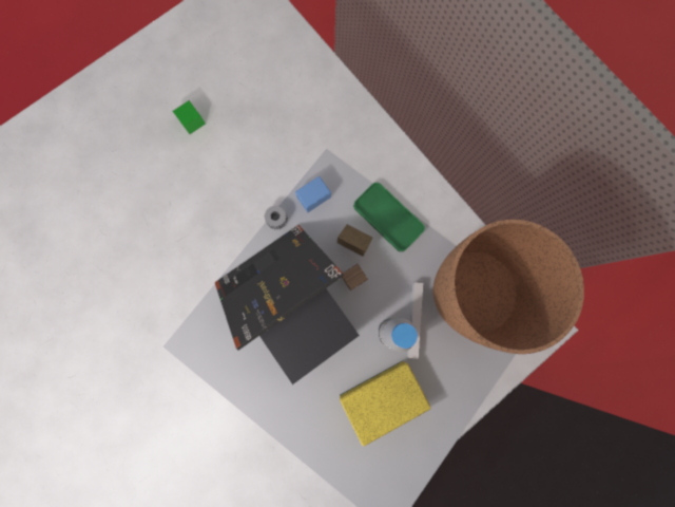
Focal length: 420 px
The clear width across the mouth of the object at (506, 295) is 14.8 cm.
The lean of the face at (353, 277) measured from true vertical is 90 degrees.
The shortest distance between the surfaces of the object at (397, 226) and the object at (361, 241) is 1.1 cm.
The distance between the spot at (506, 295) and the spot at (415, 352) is 16.5 cm.
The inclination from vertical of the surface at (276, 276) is 40 degrees.
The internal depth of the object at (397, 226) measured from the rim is 0.8 cm.
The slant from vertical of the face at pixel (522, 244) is 5 degrees.
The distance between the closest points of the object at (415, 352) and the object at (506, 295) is 1.5 cm.
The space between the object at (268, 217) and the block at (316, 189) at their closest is 2.8 cm.
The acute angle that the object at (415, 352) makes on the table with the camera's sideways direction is 84 degrees.
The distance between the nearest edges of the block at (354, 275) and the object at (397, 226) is 5.8 cm.
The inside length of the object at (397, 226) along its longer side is 10.3 cm.
